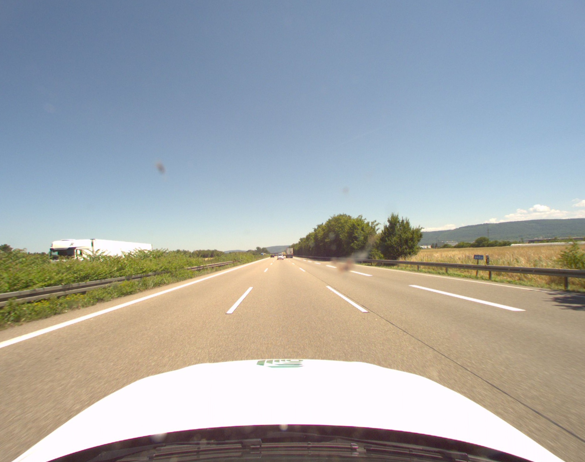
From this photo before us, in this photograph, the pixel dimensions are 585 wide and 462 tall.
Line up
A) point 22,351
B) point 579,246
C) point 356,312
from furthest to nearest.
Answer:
1. point 579,246
2. point 356,312
3. point 22,351

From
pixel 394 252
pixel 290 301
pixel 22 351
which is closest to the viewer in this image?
pixel 22 351

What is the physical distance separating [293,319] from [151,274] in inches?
409

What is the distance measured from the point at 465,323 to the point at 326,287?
23.0 feet

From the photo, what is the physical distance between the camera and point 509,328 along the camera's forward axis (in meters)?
5.70

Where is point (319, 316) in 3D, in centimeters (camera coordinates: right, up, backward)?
(64, -205, -686)

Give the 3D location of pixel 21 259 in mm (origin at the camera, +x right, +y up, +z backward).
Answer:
(-8097, -839, -8021)

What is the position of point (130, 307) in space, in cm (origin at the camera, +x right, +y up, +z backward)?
(-484, -226, -812)

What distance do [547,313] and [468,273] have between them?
1217 cm

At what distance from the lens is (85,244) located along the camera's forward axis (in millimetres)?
26979

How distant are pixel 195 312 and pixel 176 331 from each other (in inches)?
77.2

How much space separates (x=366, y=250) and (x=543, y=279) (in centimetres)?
2766

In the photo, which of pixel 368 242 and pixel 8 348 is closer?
pixel 8 348

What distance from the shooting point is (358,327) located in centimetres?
580

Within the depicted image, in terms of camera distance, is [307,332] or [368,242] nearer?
[307,332]

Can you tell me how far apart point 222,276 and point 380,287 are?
11.8 meters

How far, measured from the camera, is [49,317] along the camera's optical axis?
6883 millimetres

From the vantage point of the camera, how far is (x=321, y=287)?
1269cm

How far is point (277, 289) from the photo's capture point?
1230cm

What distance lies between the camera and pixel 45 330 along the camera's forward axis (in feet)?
18.3

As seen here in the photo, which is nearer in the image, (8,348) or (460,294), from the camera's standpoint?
(8,348)

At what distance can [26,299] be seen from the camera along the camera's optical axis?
6857 mm

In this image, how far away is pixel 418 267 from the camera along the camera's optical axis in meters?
23.7
